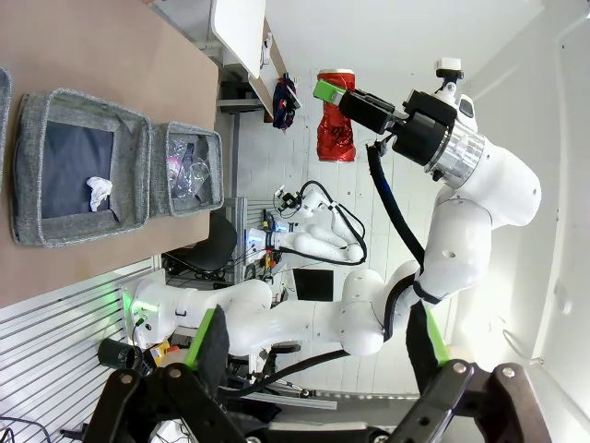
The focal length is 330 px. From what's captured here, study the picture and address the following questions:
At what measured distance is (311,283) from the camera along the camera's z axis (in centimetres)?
306.7

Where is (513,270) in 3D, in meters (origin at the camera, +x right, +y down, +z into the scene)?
(1.647, 0.344, 2.179)

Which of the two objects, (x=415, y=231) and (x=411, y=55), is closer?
(x=411, y=55)

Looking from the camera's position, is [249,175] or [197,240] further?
[249,175]

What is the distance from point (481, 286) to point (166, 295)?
2.897 meters

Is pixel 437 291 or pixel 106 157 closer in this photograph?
pixel 437 291

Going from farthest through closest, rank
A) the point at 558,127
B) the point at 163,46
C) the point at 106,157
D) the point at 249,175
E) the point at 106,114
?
the point at 249,175 → the point at 558,127 → the point at 163,46 → the point at 106,157 → the point at 106,114

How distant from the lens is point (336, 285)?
11.633ft

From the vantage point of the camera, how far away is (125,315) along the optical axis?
33.20 inches

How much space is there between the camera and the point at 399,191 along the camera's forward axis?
353.8 centimetres

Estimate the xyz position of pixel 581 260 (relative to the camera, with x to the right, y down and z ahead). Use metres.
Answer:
(1.558, 0.192, 1.362)

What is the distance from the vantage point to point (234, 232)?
1.845 metres

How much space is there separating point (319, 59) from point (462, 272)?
131.19 inches

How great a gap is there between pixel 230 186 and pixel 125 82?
10.826 feet

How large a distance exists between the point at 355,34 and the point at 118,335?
2.805m

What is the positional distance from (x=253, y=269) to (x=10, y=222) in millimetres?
1904

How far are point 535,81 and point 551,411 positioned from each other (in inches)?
85.40

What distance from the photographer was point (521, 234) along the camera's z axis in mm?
2095

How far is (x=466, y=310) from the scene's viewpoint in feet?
10.311

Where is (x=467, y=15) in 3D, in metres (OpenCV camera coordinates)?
(1.222, -1.522, 1.855)

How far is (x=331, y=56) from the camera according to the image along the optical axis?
121.87 inches

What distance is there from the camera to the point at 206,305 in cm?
88.3

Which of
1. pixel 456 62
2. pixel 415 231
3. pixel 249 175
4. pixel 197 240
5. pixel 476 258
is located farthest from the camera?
pixel 249 175
